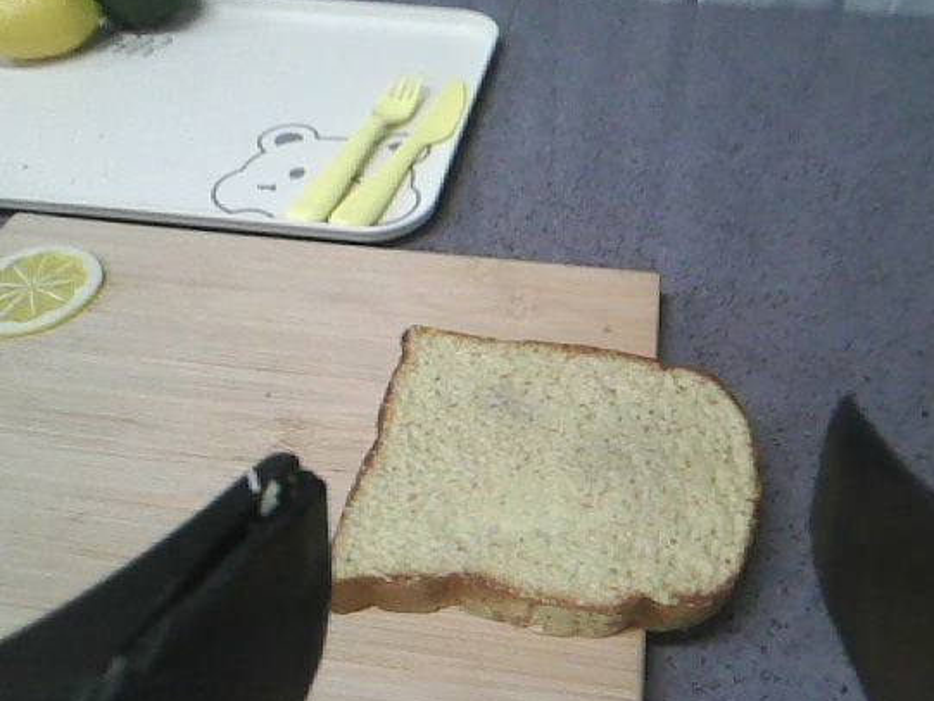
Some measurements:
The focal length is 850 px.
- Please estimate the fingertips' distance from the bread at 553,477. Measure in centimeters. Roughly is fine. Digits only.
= 20
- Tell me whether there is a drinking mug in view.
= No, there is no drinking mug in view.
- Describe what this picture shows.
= A slice of bread lies partly over the edge of a wooden board between dark gripper fingers, with a lemon slice on the board and a white tray holding a yellow fork and knife behind it on a dark gray surface.
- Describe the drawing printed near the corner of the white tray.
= It is a simple dark line drawing of an animal's face with rounded ears, like a bear.
